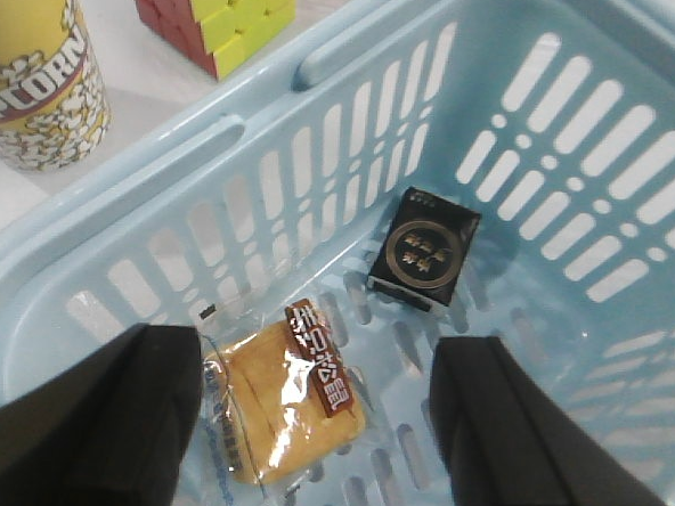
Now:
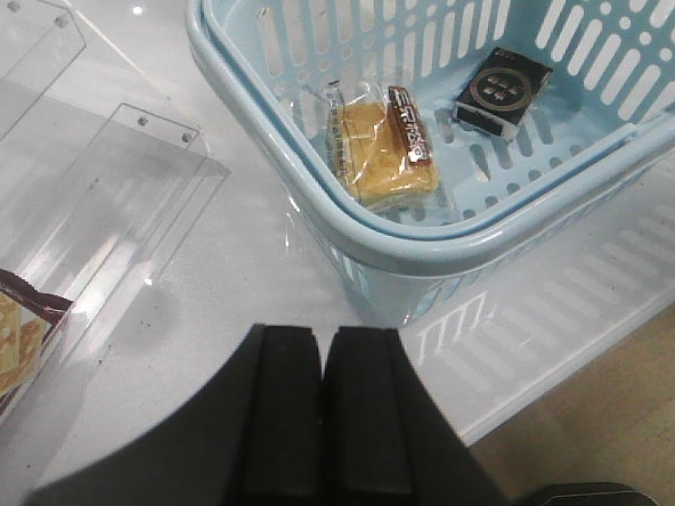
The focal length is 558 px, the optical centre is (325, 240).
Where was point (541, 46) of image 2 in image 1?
[463, 181]
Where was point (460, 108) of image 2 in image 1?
[376, 283]
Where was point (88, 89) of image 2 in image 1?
out of view
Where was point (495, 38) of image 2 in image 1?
[407, 173]
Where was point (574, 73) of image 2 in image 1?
[507, 218]
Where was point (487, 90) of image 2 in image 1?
[408, 258]
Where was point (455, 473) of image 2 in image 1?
on the gripper
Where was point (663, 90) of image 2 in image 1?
[624, 264]
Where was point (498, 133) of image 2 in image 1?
[426, 310]
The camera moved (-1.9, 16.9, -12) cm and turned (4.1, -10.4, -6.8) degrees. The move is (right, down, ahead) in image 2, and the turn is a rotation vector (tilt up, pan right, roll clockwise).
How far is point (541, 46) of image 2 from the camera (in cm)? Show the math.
Match in image 1: (463, 181)
Lens distortion: small
Corrected for the turn = (463, 181) rotated by (-4.1, 10.4, 6.8) degrees = (580, 243)
Parallax in y = 243 - 46 = 197 px
Pixels from centre = 243 - 240 = 3 px
Depth = (focal length · move down - pixels from centre · move ahead) / parallax = (558 · 16.9 - 3 · (-12)) / 197 = (9430.2 - (-36)) / 197 = 9466.2 / 197 = 48.1 cm
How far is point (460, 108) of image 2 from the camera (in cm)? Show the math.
Match in image 1: (376, 283)
Lens distortion: small
Corrected for the turn = (376, 283) rotated by (-4.1, 10.4, 6.8) degrees = (474, 338)
Parallax in y = 338 - 108 = 230 px
Pixels from centre = 338 - 240 = 98 px
Depth = (focal length · move down - pixels from centre · move ahead) / parallax = (558 · 16.9 - 98 · (-12)) / 230 = (9430.2 - (-1176)) / 230 = 10606.2 / 230 = 46.1 cm
